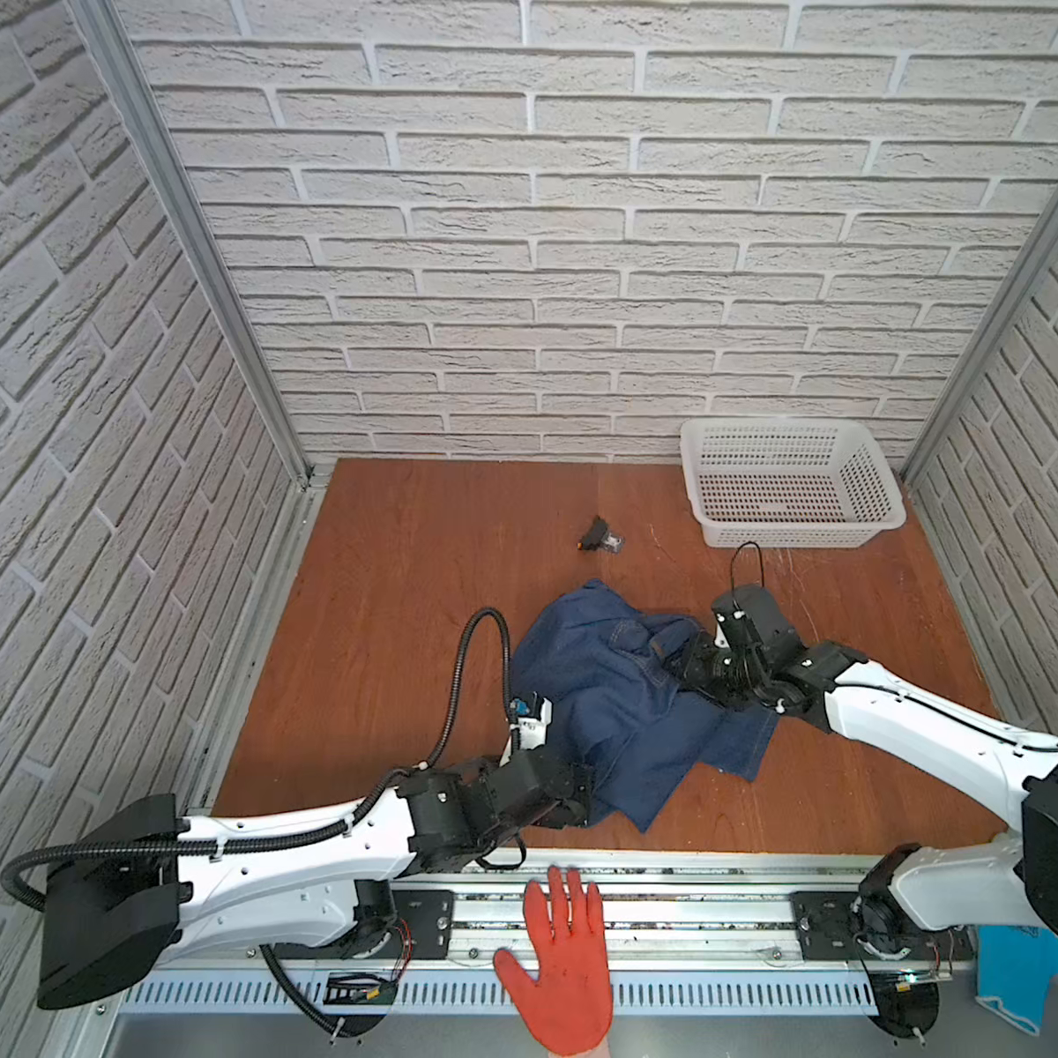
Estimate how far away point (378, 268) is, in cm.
96.9
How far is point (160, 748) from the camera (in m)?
0.854
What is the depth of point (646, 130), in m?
0.821
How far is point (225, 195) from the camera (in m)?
0.883
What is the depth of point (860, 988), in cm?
72.7
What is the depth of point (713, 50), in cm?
75.6
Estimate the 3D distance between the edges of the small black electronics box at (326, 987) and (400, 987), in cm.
9.3
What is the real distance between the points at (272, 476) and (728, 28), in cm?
99.3
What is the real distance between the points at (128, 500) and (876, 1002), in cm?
105.8
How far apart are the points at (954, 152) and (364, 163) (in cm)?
78.3
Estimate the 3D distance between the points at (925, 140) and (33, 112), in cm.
102.5
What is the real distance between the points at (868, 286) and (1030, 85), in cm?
28.9
